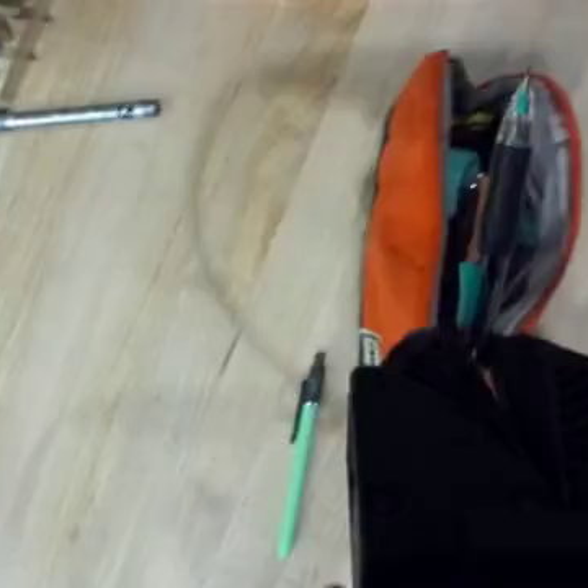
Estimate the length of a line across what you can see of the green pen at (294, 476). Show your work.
Actual size ≈ 14.8 cm
Opposite edges: (279, 557), (318, 353)
Size in the image = √((318 − 279)² + (557 − 353)²) = 208 px
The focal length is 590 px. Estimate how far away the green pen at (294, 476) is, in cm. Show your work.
Depth = focal length × actual size / size in the image = 590 × 14.8 / 208 = 42.0 cm
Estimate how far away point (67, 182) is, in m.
0.389
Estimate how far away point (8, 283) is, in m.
0.402
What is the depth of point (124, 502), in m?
0.420
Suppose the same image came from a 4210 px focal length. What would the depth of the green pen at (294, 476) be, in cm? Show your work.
Depth = focal length × actual size / size in the image = 4210 × 14.8 / 208 = 299.6 cm
